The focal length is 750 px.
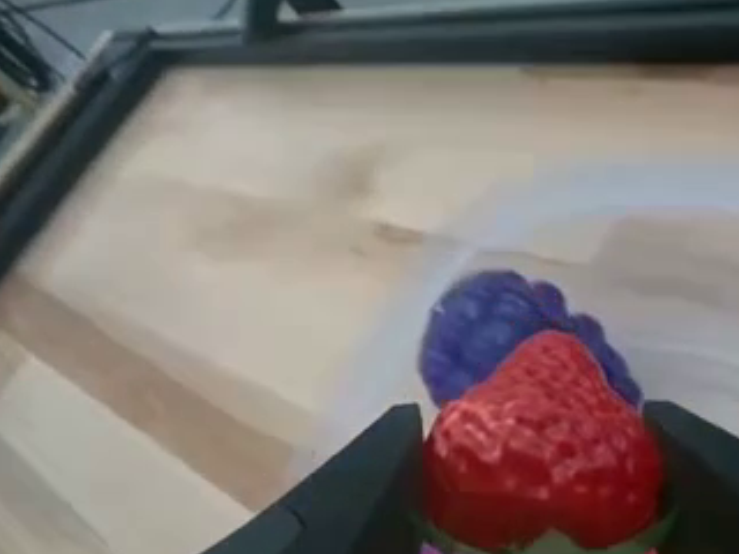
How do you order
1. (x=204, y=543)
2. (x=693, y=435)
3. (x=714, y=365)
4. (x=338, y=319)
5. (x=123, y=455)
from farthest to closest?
(x=123, y=455) → (x=338, y=319) → (x=204, y=543) → (x=714, y=365) → (x=693, y=435)

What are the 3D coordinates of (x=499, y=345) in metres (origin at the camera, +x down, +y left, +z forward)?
(0.018, -0.035, 0.197)

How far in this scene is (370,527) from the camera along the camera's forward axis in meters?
0.07

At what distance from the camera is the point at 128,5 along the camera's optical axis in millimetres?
3904

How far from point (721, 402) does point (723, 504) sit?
0.14 m

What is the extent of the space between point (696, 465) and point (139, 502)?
29.6 cm

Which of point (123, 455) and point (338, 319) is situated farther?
point (123, 455)

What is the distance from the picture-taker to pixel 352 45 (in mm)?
431

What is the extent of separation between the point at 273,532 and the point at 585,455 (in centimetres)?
4.0

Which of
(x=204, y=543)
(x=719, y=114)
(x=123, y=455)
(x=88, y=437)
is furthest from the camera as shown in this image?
(x=88, y=437)

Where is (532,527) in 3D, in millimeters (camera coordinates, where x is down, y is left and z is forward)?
(30, -20, 88)

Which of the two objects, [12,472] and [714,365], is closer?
[714,365]

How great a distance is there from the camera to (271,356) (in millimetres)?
334

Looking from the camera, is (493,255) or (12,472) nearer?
(493,255)

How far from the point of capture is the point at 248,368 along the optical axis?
340mm

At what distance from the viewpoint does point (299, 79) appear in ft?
1.53

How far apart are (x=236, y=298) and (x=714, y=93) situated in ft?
0.77

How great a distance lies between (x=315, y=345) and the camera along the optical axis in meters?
0.32

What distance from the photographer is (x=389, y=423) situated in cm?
9.7

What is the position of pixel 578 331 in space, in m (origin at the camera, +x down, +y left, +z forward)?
(0.015, -0.058, 0.202)

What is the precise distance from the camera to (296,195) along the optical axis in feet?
1.30

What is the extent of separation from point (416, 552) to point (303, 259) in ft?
0.91

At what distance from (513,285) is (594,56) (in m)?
0.15
